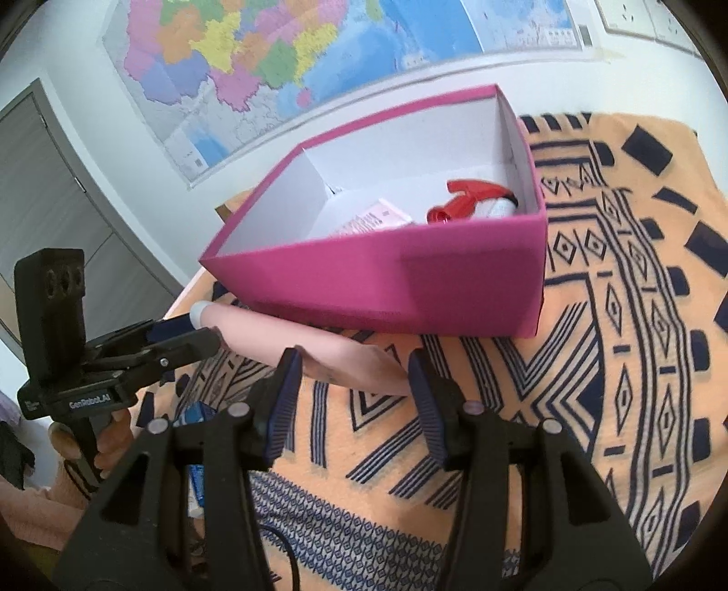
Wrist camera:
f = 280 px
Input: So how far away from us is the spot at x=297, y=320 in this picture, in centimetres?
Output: 27.4 cm
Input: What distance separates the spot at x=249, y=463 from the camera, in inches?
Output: 2.5 in
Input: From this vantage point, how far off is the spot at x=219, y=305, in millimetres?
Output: 186 mm
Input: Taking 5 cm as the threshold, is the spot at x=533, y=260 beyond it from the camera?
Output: yes
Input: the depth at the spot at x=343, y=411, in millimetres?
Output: 193 mm
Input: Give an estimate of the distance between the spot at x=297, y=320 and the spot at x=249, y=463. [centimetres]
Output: 21.3 cm
